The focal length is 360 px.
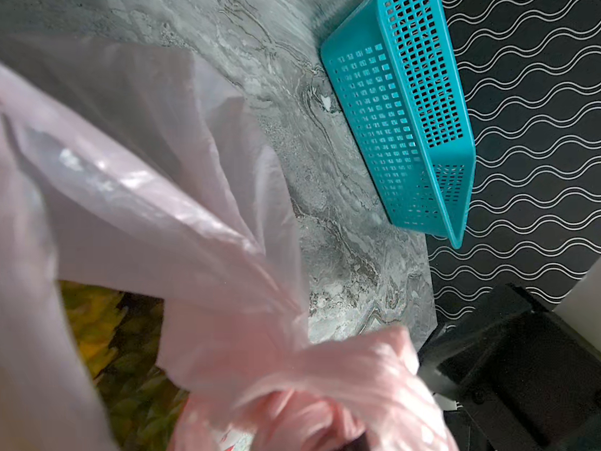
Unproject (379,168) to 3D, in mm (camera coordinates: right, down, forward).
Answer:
(114, -75, 509)

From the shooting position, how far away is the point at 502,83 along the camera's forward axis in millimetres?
626

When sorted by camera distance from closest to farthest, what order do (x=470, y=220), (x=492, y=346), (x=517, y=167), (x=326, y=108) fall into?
(x=492, y=346) < (x=326, y=108) < (x=517, y=167) < (x=470, y=220)

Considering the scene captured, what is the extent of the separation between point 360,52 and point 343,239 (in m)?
0.203

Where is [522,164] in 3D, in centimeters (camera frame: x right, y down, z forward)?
(40.6, -10.4, 62.1)

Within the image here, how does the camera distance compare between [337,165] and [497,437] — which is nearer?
[497,437]

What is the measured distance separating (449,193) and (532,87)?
0.222 metres

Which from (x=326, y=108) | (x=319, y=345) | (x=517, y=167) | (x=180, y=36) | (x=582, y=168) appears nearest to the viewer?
(x=319, y=345)

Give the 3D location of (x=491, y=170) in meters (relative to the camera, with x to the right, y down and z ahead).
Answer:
(0.366, -0.098, 0.657)

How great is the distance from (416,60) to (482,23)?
0.533ft

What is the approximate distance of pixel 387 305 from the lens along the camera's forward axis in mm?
542

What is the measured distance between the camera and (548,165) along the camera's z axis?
1.953 ft

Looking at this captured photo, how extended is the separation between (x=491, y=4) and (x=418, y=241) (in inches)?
16.29

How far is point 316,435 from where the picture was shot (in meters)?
0.089

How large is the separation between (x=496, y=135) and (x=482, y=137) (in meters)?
0.025

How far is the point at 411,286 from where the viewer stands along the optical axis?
2.050 ft

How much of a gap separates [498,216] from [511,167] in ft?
0.291

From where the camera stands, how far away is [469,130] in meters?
0.640

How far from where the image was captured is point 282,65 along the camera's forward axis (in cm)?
39.6

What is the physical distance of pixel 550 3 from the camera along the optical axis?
22.34 inches

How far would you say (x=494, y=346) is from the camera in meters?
0.163

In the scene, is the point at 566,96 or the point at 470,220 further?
the point at 470,220

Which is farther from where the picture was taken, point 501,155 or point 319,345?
point 501,155
